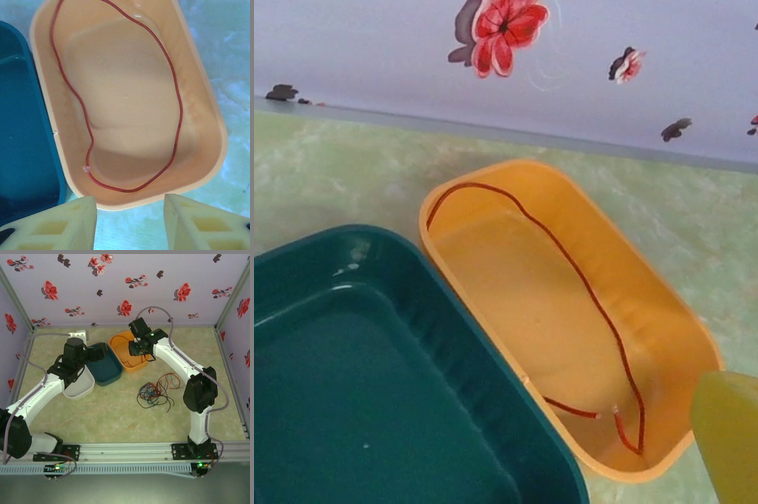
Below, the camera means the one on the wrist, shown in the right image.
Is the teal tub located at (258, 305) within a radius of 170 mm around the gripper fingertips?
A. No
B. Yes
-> A. No
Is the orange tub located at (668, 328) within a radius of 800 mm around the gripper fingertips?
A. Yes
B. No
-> A. Yes
